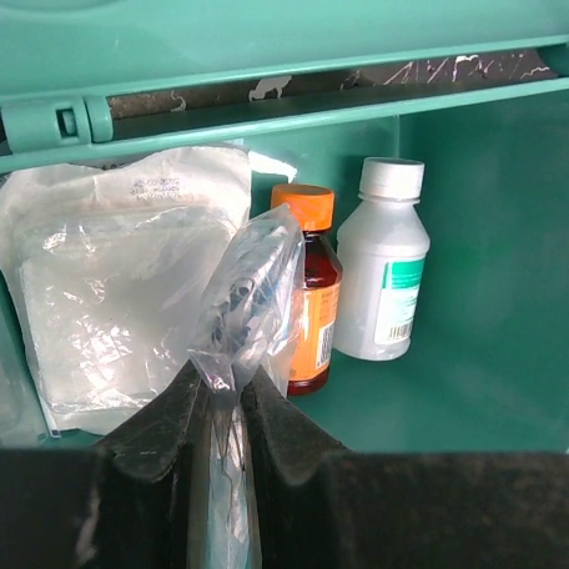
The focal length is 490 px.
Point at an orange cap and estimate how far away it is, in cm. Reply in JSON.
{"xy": [310, 202], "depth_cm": 21.4}
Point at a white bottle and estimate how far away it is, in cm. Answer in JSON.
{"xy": [384, 242], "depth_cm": 23.3}
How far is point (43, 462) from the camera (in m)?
0.033
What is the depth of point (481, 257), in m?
0.226
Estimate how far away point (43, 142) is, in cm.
9.0
